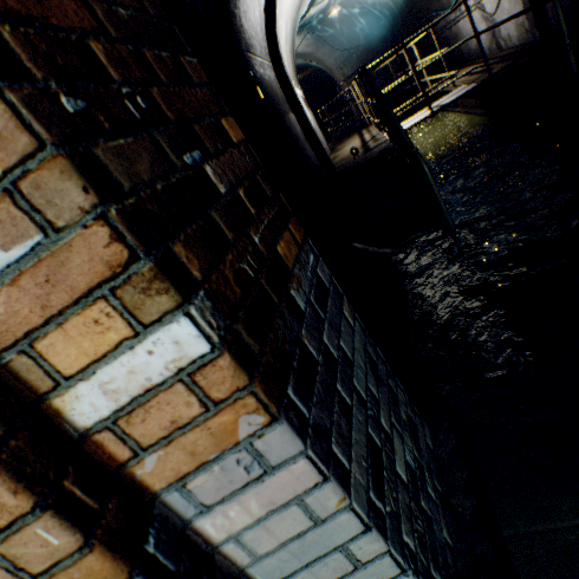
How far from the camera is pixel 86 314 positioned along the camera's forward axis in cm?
62

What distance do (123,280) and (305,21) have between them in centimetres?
1550

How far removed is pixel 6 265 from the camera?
584mm

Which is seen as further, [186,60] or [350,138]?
[350,138]

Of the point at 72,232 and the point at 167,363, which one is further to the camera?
the point at 167,363

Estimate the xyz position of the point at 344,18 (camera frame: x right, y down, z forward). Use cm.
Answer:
(203, -975, 1388)

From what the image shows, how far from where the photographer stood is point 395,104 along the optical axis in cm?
1353

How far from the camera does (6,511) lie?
0.53m

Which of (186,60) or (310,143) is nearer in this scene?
(186,60)

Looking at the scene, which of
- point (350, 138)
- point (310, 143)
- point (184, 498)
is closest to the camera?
point (184, 498)

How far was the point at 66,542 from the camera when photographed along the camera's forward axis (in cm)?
56

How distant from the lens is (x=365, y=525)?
82cm

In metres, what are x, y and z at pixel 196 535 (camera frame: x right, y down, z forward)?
(-0.19, 0.51, 0.78)

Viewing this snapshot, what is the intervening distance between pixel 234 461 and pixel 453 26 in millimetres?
13430

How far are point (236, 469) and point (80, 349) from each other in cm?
36

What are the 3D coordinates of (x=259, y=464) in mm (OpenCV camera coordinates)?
(-58, 348, 741)

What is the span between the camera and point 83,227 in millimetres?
576

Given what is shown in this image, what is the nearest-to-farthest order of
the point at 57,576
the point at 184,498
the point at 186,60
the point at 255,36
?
the point at 57,576, the point at 184,498, the point at 186,60, the point at 255,36

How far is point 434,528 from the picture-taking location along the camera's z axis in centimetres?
120

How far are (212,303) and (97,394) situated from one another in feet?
0.80

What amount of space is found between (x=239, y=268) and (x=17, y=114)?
17.6 inches

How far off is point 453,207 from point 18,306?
18.4 ft

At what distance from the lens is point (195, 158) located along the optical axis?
0.91m
